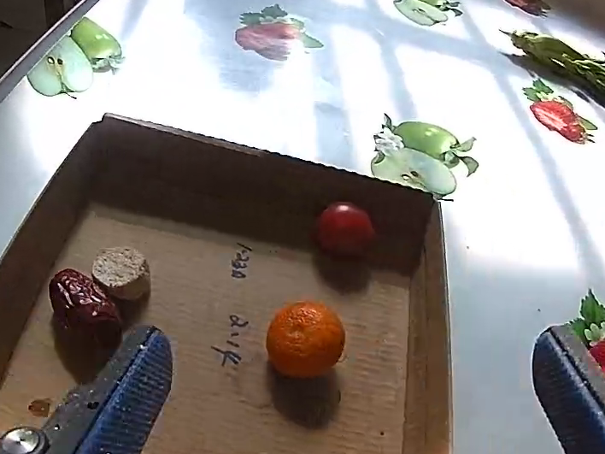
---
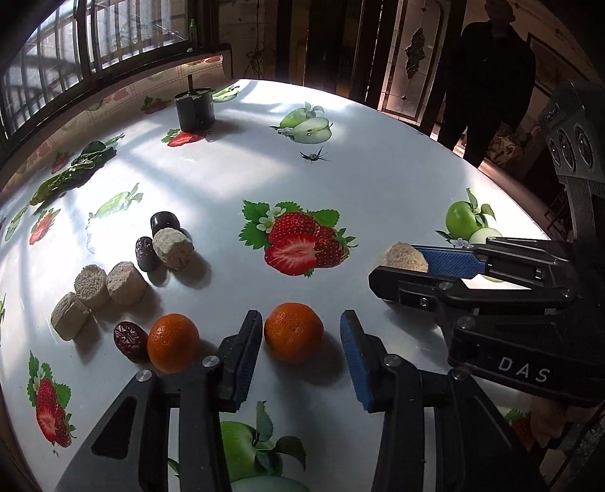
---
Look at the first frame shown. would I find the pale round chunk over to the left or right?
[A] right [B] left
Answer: B
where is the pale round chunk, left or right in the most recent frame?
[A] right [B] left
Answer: B
